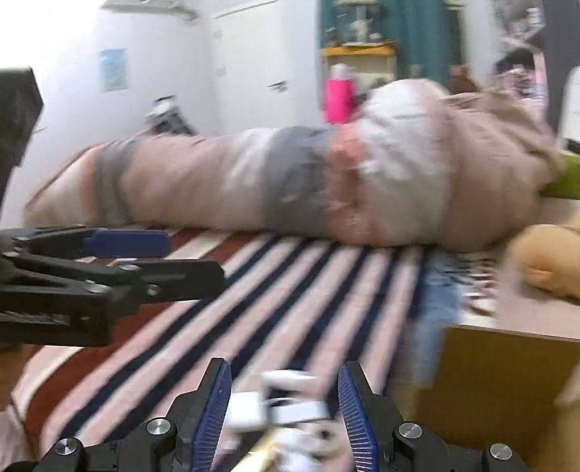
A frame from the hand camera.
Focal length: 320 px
sensor-to-spot at pixel (55, 431) distance (m): 0.271
foreground pick, the spot at pixel (155, 297) vs the spot at pixel (50, 160): spot at pixel (155, 297)
the spot at pixel (297, 158) depth (from camera) (m): 0.680
range to the spot at pixel (164, 59) (m): 2.614
distant one of the spot at pixel (320, 295), the spot at pixel (137, 399): spot at pixel (320, 295)
range the spot at pixel (297, 158) to the spot at pixel (155, 297) (m): 0.590
